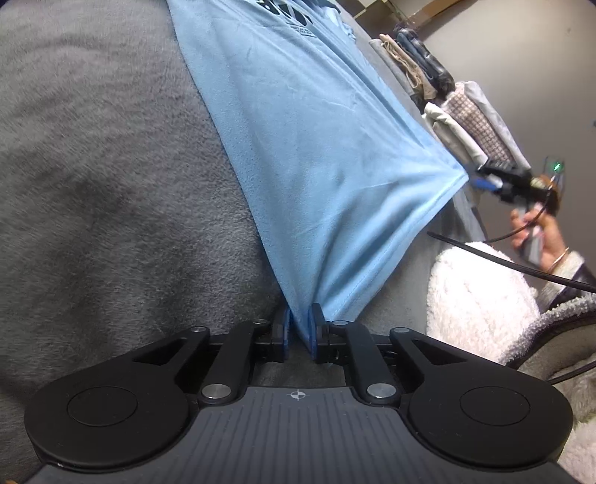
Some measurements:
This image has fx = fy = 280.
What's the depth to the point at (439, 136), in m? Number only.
0.615
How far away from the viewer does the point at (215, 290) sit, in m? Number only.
0.123
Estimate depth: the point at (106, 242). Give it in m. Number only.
0.091
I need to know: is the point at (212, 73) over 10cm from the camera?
Yep.
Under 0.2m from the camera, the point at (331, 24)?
Nope.
